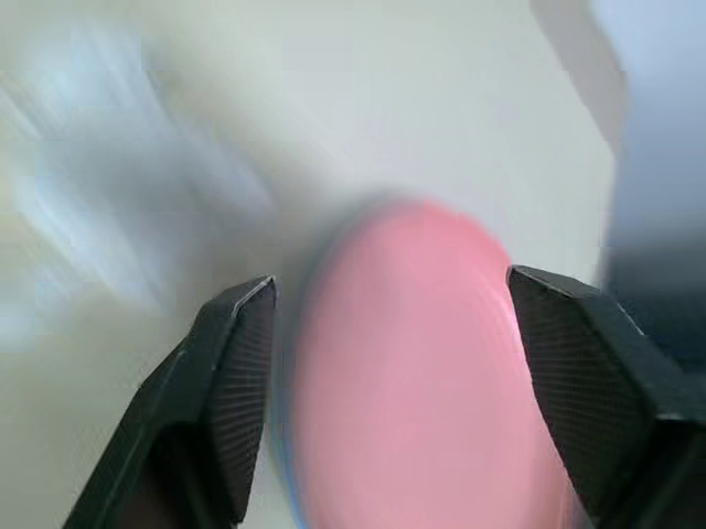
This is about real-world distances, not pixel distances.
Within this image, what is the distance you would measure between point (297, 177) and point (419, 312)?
9.2cm

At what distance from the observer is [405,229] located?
0.711 feet

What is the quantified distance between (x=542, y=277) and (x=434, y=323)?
0.146m

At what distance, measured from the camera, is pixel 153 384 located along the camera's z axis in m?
0.063

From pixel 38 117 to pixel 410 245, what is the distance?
160mm

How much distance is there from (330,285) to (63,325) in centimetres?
9.0

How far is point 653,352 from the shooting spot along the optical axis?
6.3cm

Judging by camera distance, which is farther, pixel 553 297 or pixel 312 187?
pixel 312 187

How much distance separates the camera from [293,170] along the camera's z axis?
19.9 centimetres

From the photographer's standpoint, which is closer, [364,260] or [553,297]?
[553,297]

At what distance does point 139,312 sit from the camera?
13.6 cm

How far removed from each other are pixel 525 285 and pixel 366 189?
0.148 meters

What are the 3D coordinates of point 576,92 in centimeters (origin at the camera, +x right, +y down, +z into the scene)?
(25.3, -18.9, 47.2)

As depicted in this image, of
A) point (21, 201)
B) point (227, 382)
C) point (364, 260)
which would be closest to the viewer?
point (227, 382)

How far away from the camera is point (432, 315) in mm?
232

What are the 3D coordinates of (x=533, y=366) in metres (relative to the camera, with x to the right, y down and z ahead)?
(0.039, 0.022, 0.090)

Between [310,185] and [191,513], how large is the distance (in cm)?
15.9

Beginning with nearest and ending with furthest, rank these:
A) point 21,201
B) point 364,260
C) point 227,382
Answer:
point 227,382 < point 21,201 < point 364,260

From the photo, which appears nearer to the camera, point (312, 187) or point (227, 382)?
point (227, 382)

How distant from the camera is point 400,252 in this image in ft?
0.711

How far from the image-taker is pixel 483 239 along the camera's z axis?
290 millimetres

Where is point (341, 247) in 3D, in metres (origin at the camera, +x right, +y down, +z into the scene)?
(-0.003, -0.007, 0.207)

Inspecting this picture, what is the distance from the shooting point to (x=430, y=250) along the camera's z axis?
0.230 meters
